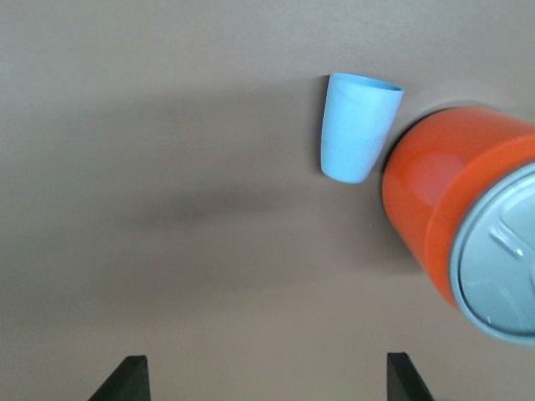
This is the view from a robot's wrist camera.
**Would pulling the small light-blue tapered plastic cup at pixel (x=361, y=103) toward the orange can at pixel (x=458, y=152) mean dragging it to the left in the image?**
No.

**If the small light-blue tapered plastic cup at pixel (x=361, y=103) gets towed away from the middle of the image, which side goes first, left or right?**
Right.

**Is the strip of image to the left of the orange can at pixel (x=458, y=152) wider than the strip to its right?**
Yes.

